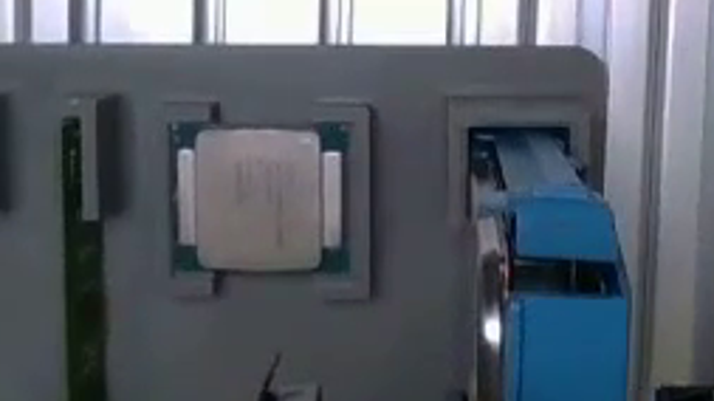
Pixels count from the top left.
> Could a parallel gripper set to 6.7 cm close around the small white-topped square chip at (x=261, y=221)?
yes
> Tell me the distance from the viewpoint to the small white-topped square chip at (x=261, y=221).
13.2 in
